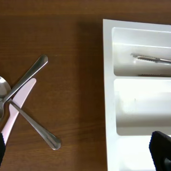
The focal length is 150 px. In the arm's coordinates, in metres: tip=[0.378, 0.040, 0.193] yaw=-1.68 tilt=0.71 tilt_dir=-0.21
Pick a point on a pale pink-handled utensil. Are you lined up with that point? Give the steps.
Pale pink-handled utensil: pixel (24, 93)
Spot straight below the gripper: (67, 130)
Gap right in the image ≈ -0.085 m
Gap up in the image ≈ 0.067 m
Image right, in the arm's axes = (cos(yaw), sin(yaw)) = (cos(-1.68), sin(-1.68)) = (-0.109, -0.994)
Image up, in the arm's axes = (-sin(yaw), cos(yaw)) = (0.994, -0.109)
Move = gap right * image right + gap up * image up = -0.085 * (-0.109, -0.994) + 0.067 * (0.994, -0.109) = (0.076, 0.077) m
New position = tip + move = (0.378, 0.040) + (0.076, 0.077) = (0.454, 0.117) m
Distance to move = sqrt(0.076^2 + 0.077^2) = 0.108 m
Lined up (within 0.02 m)? 0.108 >= 0.02, so no
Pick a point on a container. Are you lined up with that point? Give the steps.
Container: pixel (109, 95)
Spot straight below the gripper: (67, 130)
Gap right in the image ≈ 0.067 m
Gap up in the image ≈ 0.060 m
Image right, in the arm's axes = (cos(yaw), sin(yaw)) = (cos(-1.68), sin(-1.68)) = (-0.109, -0.994)
Image up, in the arm's axes = (-sin(yaw), cos(yaw)) = (0.994, -0.109)
Move = gap right * image right + gap up * image up = 0.067 * (-0.109, -0.994) + 0.060 * (0.994, -0.109) = (0.052, -0.073) m
New position = tip + move = (0.378, 0.040) + (0.052, -0.073) = (0.430, -0.033) m
Distance to move = sqrt(0.052^2 + (-0.073)^2) = 0.090 m
Lined up (within 0.02 m)? 0.090 >= 0.02, so no
